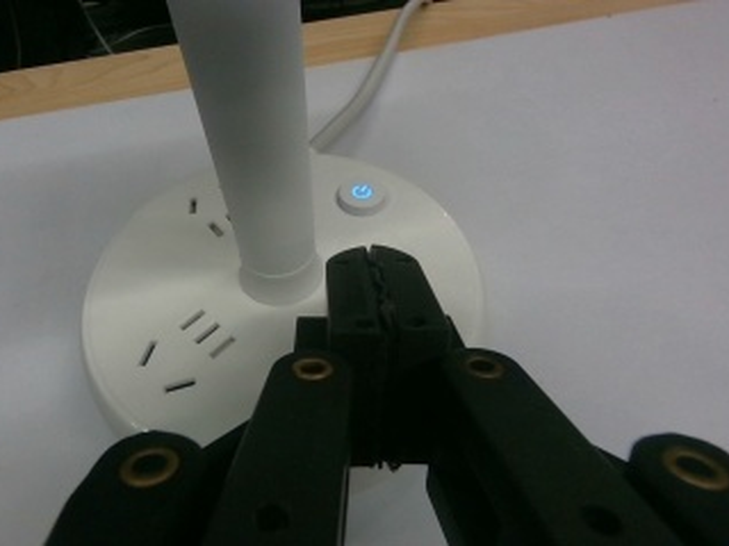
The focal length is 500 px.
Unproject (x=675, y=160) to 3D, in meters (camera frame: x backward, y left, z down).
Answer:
(-0.228, -0.136, -0.049)

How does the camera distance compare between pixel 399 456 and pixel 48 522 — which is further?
pixel 48 522

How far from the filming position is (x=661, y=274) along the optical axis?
187 mm

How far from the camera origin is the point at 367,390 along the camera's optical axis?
8.0 centimetres

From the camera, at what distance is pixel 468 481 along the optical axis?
0.226 ft

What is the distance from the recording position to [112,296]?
137mm

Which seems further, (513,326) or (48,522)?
(513,326)

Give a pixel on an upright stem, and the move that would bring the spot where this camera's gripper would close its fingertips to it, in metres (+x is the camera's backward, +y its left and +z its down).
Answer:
(249,137), offset (0.017, 0.022, -0.035)

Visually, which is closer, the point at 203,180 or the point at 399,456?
the point at 399,456

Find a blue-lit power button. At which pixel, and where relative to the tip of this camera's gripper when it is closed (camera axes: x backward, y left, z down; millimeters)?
(361, 194), offset (-48, 1, -33)

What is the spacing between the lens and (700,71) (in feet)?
0.900

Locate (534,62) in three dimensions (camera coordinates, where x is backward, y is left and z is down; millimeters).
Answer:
(-279, -92, -116)

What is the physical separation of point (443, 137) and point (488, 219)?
0.055 metres

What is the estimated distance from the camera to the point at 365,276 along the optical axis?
0.098 metres

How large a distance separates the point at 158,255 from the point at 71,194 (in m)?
0.094

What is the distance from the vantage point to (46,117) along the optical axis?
24.4 cm

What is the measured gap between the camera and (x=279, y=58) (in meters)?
0.087

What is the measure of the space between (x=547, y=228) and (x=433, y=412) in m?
0.140
